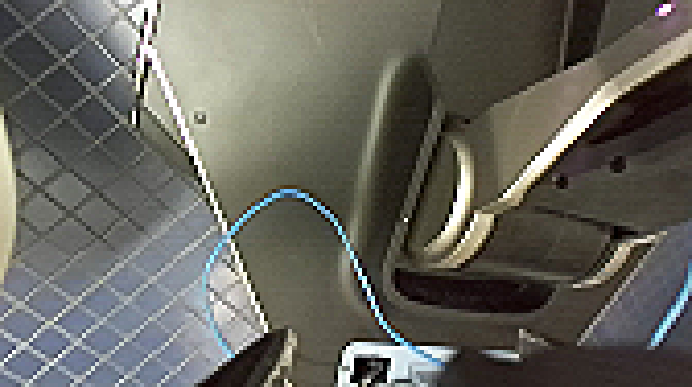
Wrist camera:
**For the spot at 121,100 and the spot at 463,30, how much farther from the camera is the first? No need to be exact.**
145 mm

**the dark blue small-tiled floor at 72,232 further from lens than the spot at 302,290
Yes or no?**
yes

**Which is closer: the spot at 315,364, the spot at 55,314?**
the spot at 315,364

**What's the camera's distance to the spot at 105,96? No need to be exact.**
532 mm

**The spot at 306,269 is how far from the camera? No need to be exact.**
320 mm

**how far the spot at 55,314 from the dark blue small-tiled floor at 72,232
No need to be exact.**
135 mm

